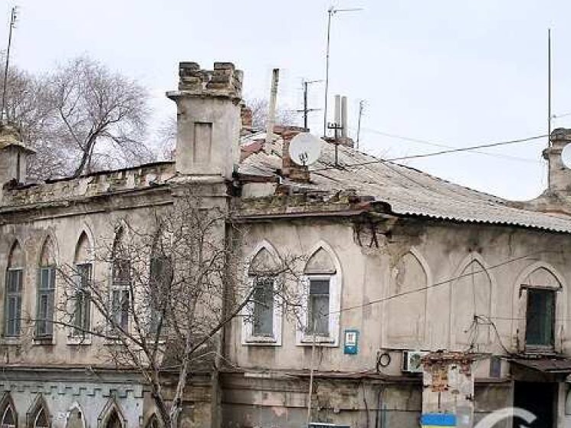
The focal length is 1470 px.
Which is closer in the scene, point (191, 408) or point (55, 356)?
point (191, 408)

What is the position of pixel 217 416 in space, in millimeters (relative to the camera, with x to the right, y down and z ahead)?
(-1309, 3884, 28271)

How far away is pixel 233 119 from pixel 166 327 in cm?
430

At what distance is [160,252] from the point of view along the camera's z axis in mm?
26106

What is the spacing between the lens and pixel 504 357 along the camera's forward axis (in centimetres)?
2859

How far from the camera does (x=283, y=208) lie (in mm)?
27766

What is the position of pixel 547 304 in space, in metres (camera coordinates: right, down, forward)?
(5.31, 1.83, 29.68)

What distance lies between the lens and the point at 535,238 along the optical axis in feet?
96.0

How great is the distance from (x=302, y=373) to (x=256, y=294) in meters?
1.90

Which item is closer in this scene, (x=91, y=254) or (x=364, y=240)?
(x=364, y=240)

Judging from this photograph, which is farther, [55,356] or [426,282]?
[55,356]

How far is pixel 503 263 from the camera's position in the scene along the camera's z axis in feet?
94.7

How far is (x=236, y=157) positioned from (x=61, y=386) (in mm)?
7342

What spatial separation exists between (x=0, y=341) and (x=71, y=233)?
3.96 m

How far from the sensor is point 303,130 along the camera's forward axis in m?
33.0

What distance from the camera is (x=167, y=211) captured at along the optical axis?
29.3m

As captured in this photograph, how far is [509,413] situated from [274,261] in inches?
217

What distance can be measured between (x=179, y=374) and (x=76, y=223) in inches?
286

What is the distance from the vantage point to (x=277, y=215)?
27.6m

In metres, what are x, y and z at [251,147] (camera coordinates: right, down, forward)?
(-0.73, -1.45, 31.97)

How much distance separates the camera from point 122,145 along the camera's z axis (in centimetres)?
5690
